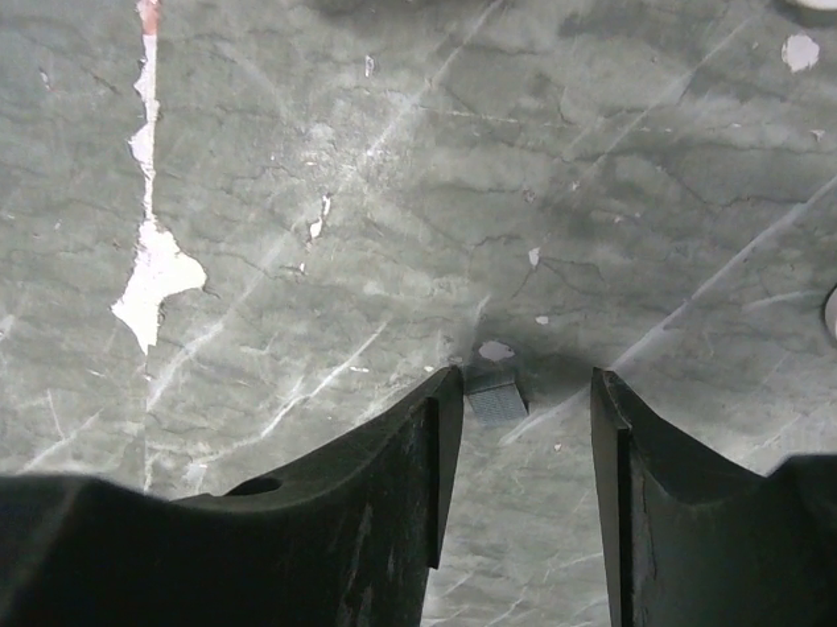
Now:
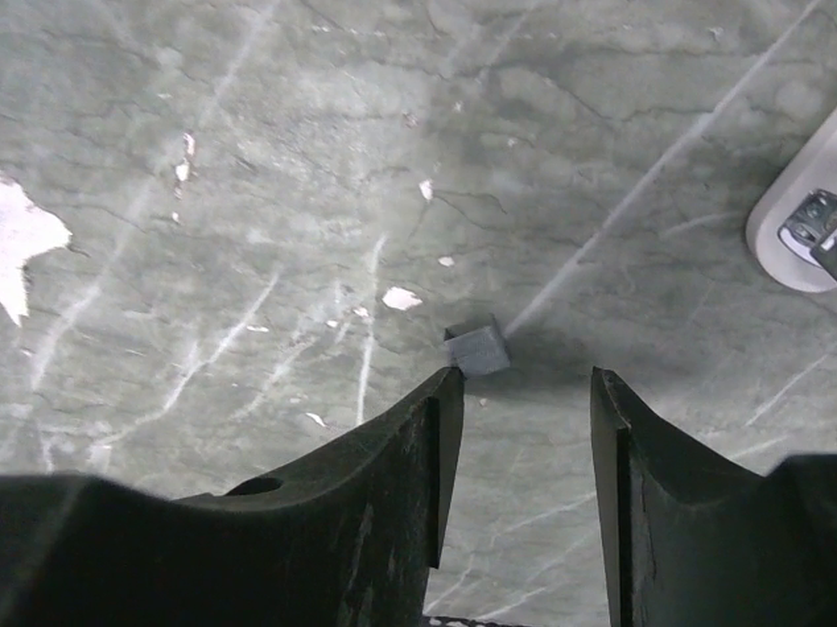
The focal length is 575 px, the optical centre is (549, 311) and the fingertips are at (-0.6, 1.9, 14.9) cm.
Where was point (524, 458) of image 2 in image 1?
[587, 500]
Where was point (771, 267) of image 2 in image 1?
out of view
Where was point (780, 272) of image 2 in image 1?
out of view
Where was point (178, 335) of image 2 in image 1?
[286, 371]
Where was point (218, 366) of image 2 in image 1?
[317, 400]
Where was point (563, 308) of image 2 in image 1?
[644, 367]
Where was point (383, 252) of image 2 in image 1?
[486, 309]
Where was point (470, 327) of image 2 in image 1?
[555, 379]
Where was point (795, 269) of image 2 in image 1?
out of view
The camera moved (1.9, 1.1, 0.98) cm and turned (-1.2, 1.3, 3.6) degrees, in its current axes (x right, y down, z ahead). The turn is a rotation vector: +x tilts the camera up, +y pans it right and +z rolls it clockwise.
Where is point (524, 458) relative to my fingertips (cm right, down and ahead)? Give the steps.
Same point in image 1: (587, 500)
Lens distortion: small
With the camera's turn undone = (587, 500) rotated by (1.2, -1.3, -3.6) degrees = (585, 484)
Parallax in x = 585 - 524 = 61 px
Pixels from centre = 585 - 549 = 36 px
Depth = (focal length * move right - pixels from centre * move ahead) / parallax = (575 * 1.9 - 36 * 0.98) / 61 = (1092.5 - 35.28) / 61 = 1057.22 / 61 = 17.3 cm
Right of the camera = (x - centre x) * depth / focal length = (524 - 549) * 17.3 / 575 = -0.8 cm
Down from the camera = (y - centre y) * depth / focal length = (458 - 311) * 17.3 / 575 = 4.4 cm
Offset = (right, down, depth) - fingertips = (-0.8, 4.4, 17.3) - (-0.6, 1.9, 14.9) = (-0.2, 2.5, 2.4) cm
Between the fingers? no
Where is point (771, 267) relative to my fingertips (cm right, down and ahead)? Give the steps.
Same point in image 1: out of view, so can't triangulate
Depth by eye ~ 13.0 cm
Right of the camera = (x - centre x) * depth / focal length = (771 - 549) * 13.0 / 575 = 5.0 cm
Down from the camera = (y - centre y) * depth / focal length = (267 - 311) * 13.0 / 575 = -1.0 cm
Offset = (right, down, depth) - fingertips = (5.0, -1.0, 13.0) - (-0.6, 1.9, 14.9) = (5.6, -2.9, -1.9) cm
Between the fingers? no
